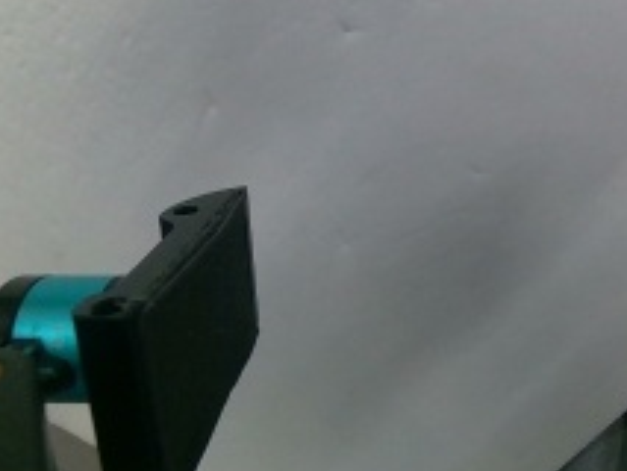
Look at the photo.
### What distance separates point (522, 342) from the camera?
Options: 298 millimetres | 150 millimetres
150 millimetres

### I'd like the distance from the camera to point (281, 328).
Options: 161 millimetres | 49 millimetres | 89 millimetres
161 millimetres

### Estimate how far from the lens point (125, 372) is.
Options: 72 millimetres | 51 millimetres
72 millimetres

